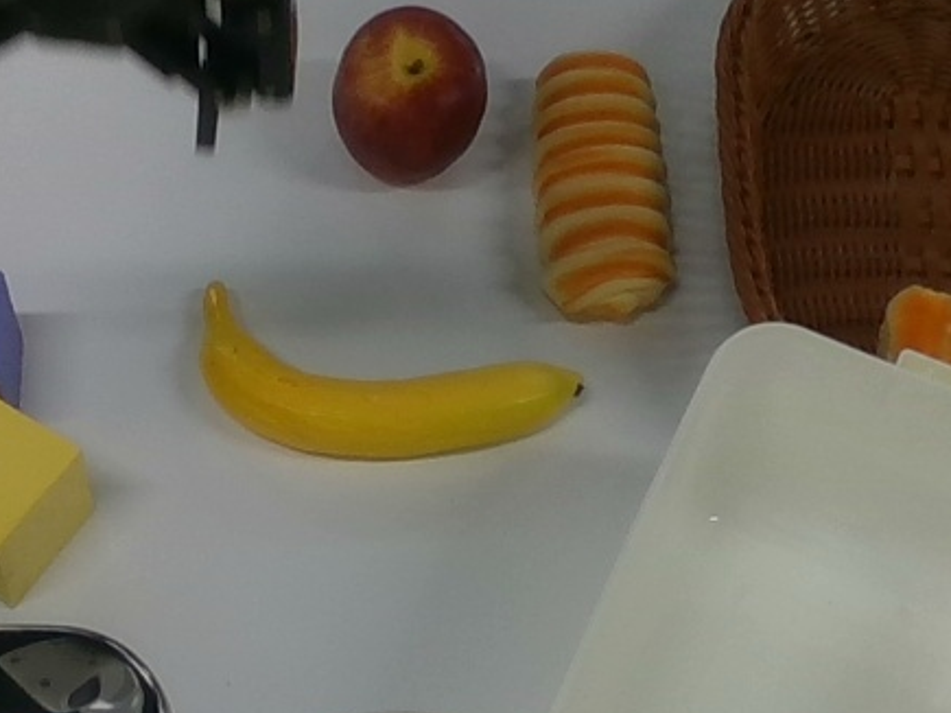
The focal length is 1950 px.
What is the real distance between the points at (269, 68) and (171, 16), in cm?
4.1
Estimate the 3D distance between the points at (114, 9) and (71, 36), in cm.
6.2
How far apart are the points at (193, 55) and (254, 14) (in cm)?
3.7
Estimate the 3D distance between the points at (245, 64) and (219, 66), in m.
0.010
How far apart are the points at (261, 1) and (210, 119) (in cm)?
8.1
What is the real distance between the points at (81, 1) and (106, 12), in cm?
0.9
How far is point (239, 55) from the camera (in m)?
0.688
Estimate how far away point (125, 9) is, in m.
0.609
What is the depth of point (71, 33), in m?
0.664
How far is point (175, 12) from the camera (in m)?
0.647
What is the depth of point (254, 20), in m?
0.647
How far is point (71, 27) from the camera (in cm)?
66.0
